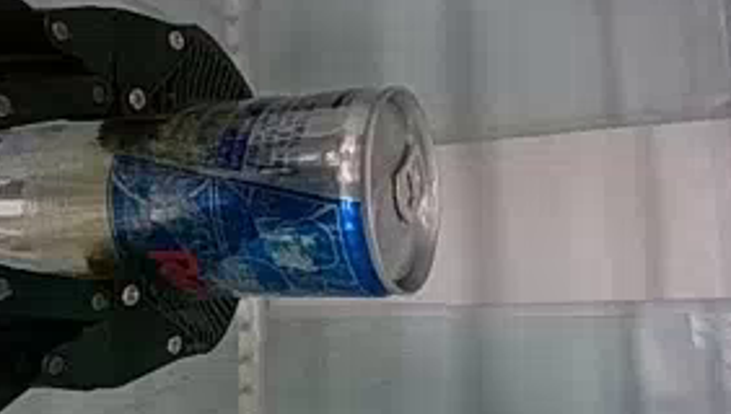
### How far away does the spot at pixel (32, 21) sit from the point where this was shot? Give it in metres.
0.121 m

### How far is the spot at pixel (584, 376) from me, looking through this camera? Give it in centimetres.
27.9 cm

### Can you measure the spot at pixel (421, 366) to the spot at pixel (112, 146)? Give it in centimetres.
21.1 cm

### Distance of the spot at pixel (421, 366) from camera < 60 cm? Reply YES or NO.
YES

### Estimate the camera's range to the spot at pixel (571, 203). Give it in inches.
10.5 in

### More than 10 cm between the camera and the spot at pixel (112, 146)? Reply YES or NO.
YES

